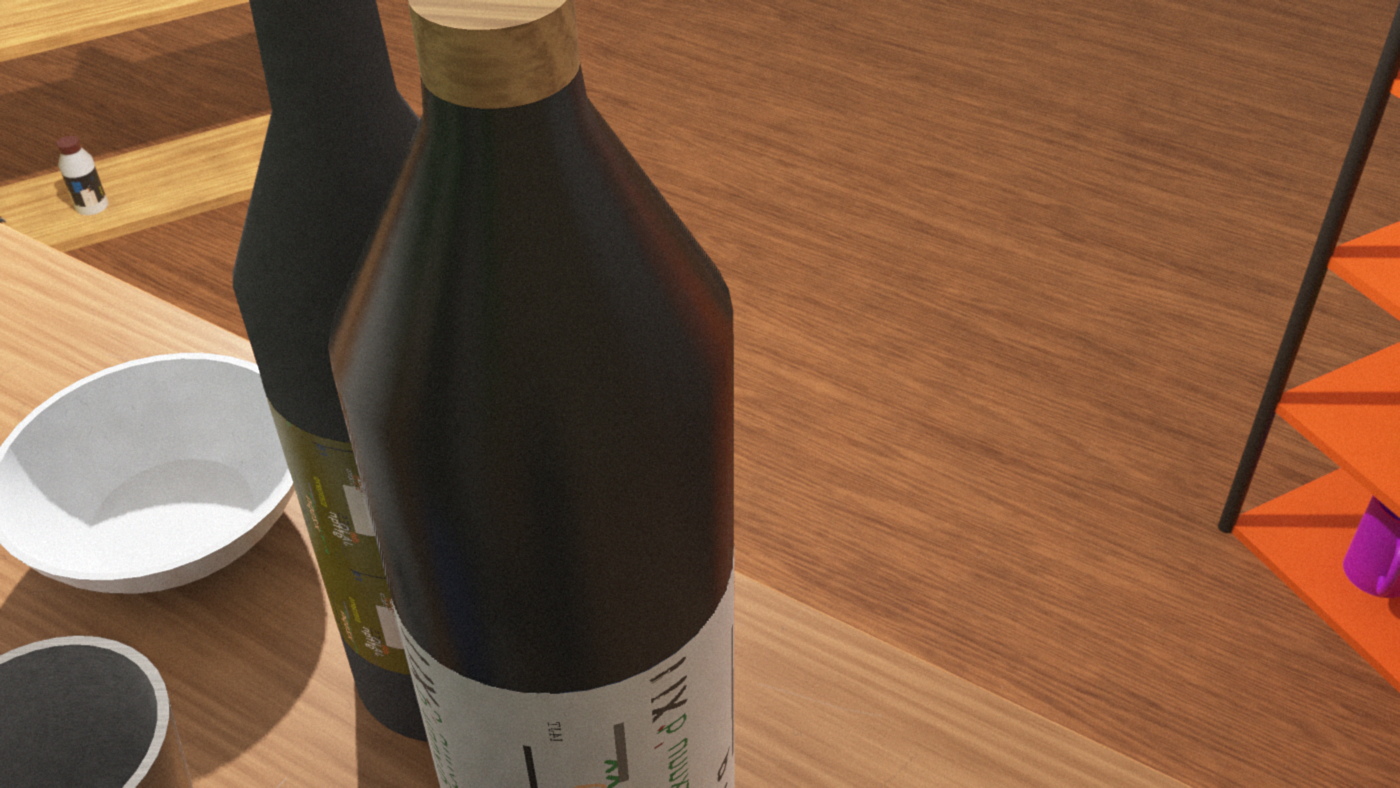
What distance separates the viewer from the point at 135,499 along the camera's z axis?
58.9cm

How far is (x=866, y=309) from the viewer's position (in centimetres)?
195.9

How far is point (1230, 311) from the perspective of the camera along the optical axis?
1944 mm

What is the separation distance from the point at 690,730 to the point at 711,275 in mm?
128

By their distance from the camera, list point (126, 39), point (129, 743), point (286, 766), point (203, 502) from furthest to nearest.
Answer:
1. point (126, 39)
2. point (203, 502)
3. point (286, 766)
4. point (129, 743)

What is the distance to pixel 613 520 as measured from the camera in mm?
301

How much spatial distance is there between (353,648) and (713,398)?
0.234 m

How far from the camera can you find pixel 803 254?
205.0cm

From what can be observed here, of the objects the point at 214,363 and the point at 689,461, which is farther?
the point at 214,363

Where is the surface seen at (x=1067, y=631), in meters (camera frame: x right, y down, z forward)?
(0.398, 0.257, 1.562)

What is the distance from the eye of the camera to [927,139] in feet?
7.400

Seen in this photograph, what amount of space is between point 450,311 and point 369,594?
0.662ft

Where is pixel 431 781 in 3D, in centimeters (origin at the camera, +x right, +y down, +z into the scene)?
(-9.2, 13.3, 49.6)

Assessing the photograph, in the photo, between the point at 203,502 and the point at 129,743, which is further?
the point at 203,502

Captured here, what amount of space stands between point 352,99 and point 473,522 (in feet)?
0.401

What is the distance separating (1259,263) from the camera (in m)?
2.017

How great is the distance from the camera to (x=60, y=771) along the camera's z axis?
0.438 metres
